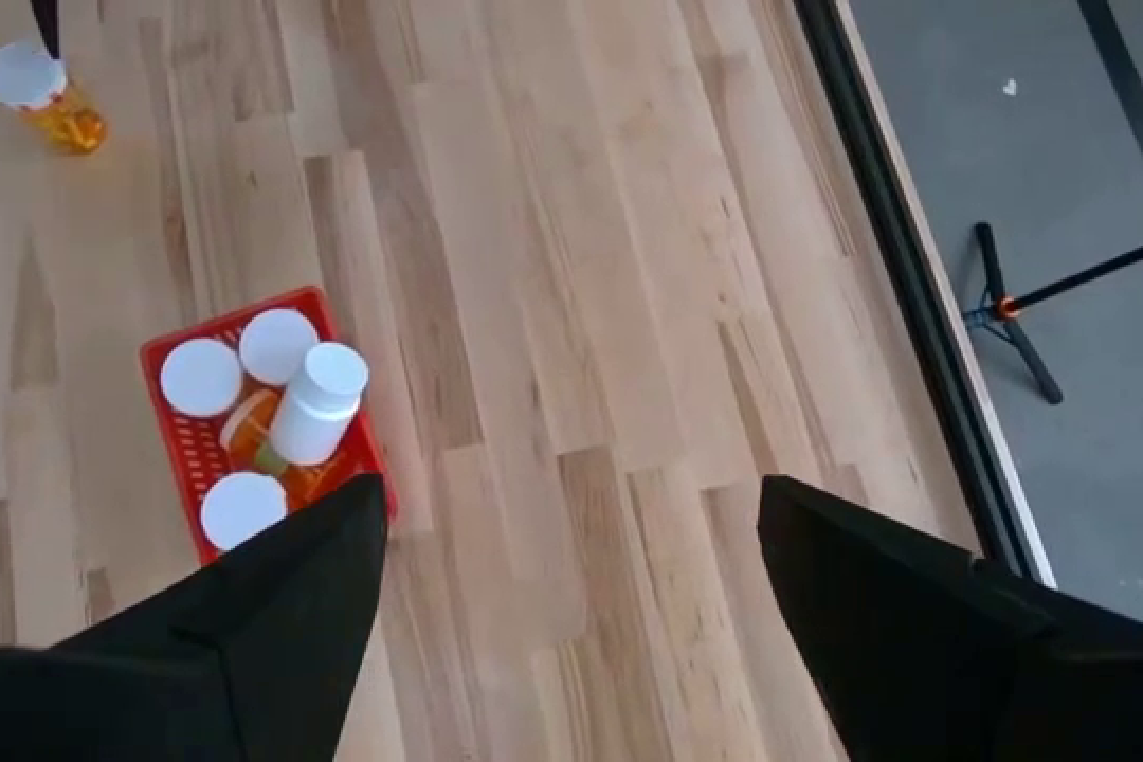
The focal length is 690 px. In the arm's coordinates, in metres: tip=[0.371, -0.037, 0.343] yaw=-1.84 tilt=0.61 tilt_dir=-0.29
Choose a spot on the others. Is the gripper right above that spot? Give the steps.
Others: pixel (314, 407)
Going straight down, the gripper lands at: (524, 545)
Error right in the image: about -0.117 m
Error up in the image: about 0.070 m
Image right, in the arm's axes = (cos(yaw), sin(yaw)) = (cos(-1.84), sin(-1.84)) = (-0.266, -0.964)
Image up, in the arm's axes = (-sin(yaw), cos(yaw)) = (0.964, -0.266)
Move = error right * image right + error up * image up = -0.117 * (-0.266, -0.964) + 0.070 * (0.964, -0.266) = (0.099, 0.094) m
New position = tip + move = (0.371, -0.037) + (0.099, 0.094) = (0.470, 0.057) m
Distance to move = sqrt(0.099^2 + 0.094^2) = 0.137 m
Lined up (within 0.02 m)? 0.137 >= 0.02, so no
